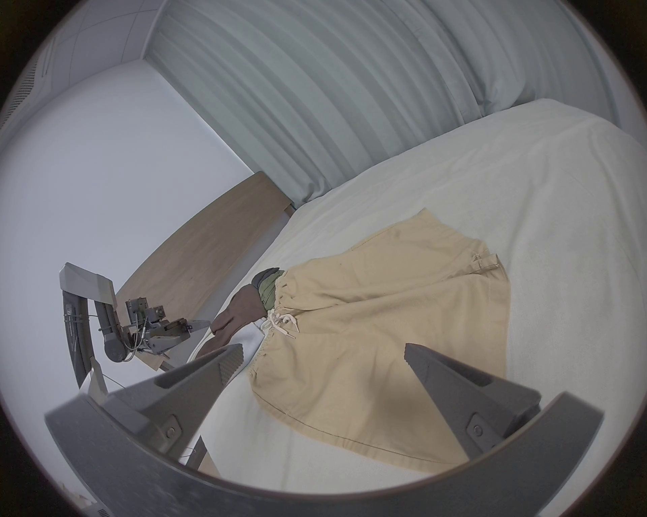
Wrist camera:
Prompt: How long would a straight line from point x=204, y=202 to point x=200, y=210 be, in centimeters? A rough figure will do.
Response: 7 centimeters

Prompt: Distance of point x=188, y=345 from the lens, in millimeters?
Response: 734 millimeters

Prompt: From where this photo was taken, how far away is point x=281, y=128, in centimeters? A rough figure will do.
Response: 105 centimeters

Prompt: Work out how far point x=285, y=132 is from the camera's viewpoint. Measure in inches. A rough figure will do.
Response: 42 inches

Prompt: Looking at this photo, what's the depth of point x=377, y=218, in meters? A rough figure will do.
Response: 0.50 meters

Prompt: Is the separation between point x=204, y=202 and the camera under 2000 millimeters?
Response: yes

